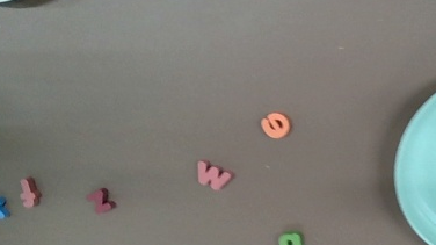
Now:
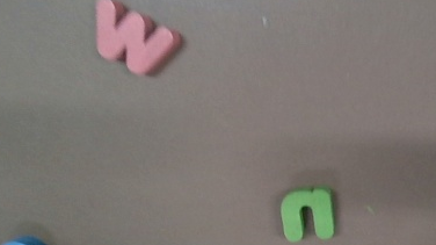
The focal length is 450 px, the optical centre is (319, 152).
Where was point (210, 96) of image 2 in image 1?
[246, 197]
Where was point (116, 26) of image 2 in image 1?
[206, 171]
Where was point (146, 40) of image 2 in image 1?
[219, 176]
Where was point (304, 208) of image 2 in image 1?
[289, 241]
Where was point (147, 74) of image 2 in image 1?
[219, 189]
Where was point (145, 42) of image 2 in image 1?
[218, 177]
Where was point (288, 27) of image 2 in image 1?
[277, 169]
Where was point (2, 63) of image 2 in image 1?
[156, 185]
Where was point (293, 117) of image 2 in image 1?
[282, 204]
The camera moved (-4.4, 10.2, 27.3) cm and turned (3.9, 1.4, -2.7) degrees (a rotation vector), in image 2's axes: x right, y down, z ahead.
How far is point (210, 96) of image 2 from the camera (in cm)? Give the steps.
Match in image 1: (246, 197)
Lens distortion: small
With the camera's turn undone = (246, 197) rotated by (-3.9, -1.4, 2.7) degrees = (231, 225)
Disparity in y = 225 - 96 = 129 px
Pixels from centre = 225 - 152 = 73 px
Depth = (focal length × move down - pixels from centre × move ahead) / disparity = (450 × 10.2 - 73 × 27.3) / 129 = (4590 - 1992.9) / 129 = 2597.1 / 129 = 20.1 cm
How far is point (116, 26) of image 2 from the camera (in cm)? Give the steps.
Match in image 1: (206, 171)
Lens distortion: small
With the camera's turn undone = (206, 171) rotated by (-3.9, -1.4, 2.7) degrees = (192, 196)
Disparity in y = 196 - 26 = 170 px
Pixels from centre = 196 - 152 = 44 px
Depth = (focal length × move down - pixels from centre × move ahead) / disparity = (450 × 10.2 - 44 × 27.3) / 170 = (4590 - 1201.2) / 170 = 3388.8 / 170 = 19.9 cm
